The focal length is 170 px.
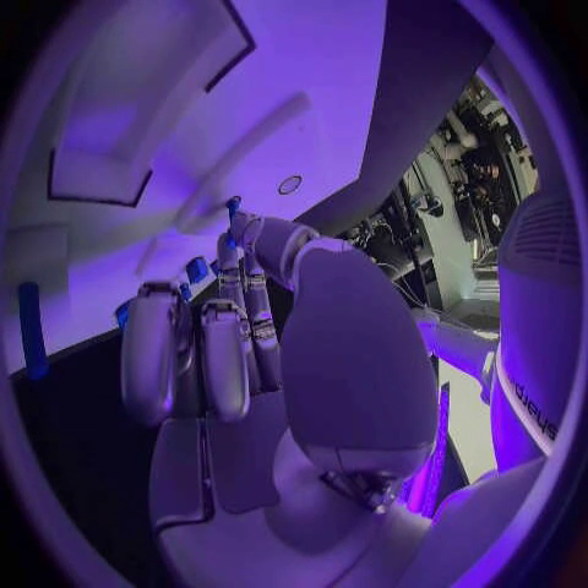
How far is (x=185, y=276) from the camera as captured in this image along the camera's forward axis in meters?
0.181

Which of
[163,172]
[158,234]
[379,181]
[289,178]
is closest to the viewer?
[163,172]

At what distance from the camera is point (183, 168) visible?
0.067m

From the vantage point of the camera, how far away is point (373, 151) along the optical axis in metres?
0.148

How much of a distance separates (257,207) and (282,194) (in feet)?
0.081

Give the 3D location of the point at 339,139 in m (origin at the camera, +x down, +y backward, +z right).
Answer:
(-0.100, -0.108, 0.041)

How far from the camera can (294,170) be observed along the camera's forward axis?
0.395 ft

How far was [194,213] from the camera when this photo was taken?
0.334 feet

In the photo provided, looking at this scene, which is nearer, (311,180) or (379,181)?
(311,180)

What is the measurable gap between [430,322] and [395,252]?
1087mm

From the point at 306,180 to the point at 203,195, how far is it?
0.319ft

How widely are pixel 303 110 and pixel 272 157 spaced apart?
0.031 meters

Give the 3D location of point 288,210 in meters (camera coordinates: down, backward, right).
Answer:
(-0.080, -0.187, -0.002)

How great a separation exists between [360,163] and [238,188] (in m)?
0.151

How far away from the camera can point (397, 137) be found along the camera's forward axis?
134mm

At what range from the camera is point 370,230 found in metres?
1.137

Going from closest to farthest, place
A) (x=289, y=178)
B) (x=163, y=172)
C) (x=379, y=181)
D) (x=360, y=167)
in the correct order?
1. (x=163, y=172)
2. (x=289, y=178)
3. (x=360, y=167)
4. (x=379, y=181)

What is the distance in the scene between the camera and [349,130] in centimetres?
10.2

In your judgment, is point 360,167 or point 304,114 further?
point 360,167

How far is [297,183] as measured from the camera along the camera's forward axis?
0.137m

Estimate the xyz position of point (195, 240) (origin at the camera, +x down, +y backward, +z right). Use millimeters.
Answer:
(-38, -132, -85)

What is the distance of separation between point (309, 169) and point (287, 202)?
42 mm
